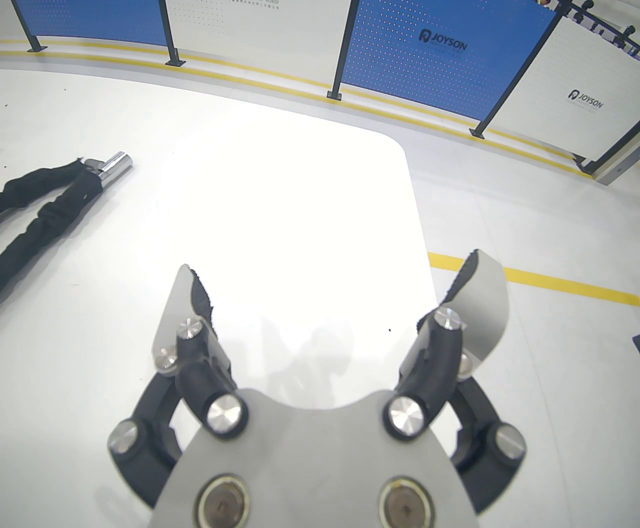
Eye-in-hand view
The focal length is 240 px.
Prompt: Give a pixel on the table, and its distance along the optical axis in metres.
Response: x=300, y=211, 0.3 meters

